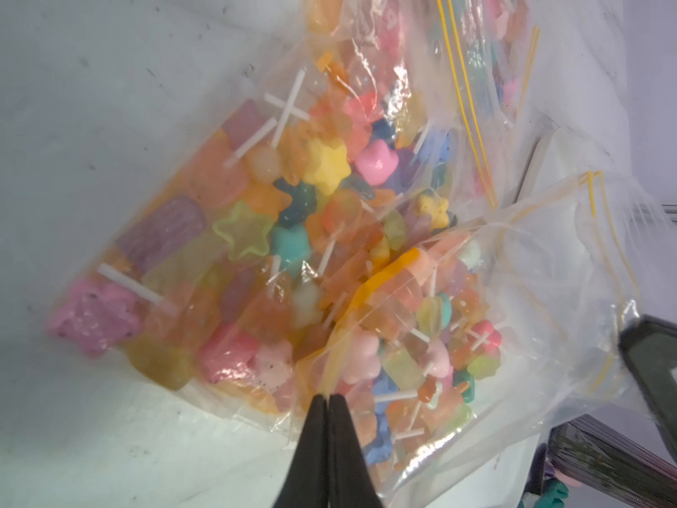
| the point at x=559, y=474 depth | 47.9 centimeters |
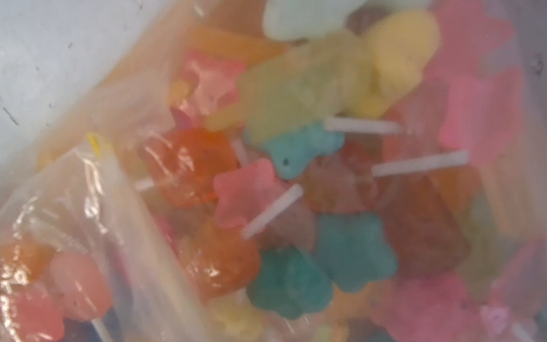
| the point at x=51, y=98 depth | 8.7 centimeters |
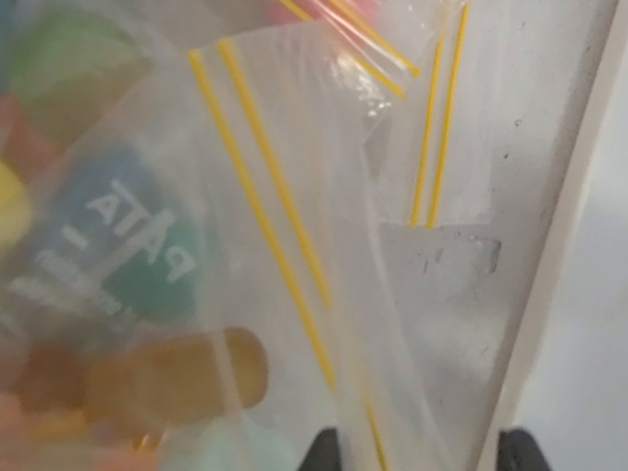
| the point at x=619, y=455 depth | 19.9 centimeters |
